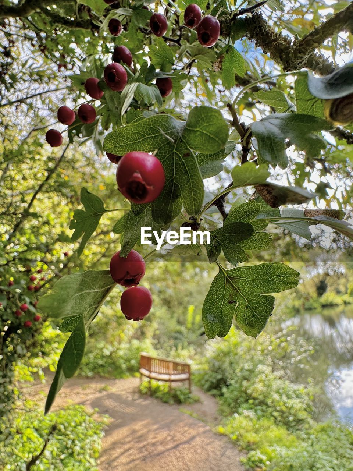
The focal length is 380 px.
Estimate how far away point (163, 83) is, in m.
0.14
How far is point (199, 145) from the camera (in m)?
0.08
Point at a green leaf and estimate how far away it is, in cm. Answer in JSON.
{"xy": [173, 155], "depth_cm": 8.2}
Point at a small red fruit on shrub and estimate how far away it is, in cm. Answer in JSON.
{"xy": [140, 177], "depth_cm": 7.7}
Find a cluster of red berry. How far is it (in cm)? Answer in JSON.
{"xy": [130, 281], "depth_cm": 10.8}
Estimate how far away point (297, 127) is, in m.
0.08
